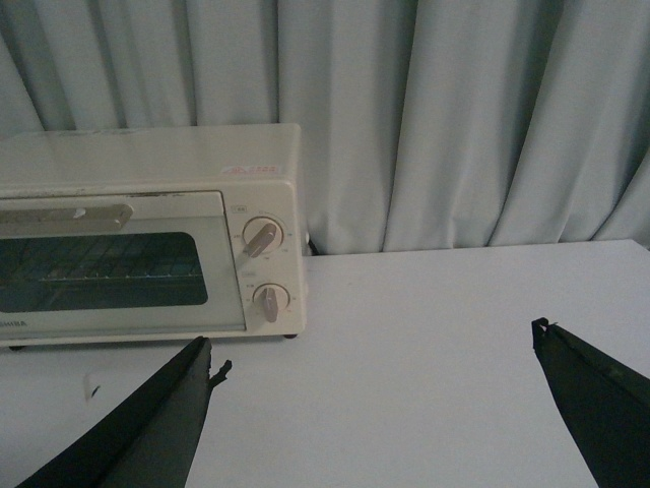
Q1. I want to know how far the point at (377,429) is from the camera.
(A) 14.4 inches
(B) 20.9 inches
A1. A

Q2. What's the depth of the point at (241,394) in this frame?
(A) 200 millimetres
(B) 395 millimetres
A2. B

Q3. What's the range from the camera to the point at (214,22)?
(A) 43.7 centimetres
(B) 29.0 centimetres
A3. A

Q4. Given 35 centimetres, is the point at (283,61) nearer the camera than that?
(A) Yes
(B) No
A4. B

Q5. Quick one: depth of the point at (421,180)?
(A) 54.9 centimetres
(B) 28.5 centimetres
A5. A

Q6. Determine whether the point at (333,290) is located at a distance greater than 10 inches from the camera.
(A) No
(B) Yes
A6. B

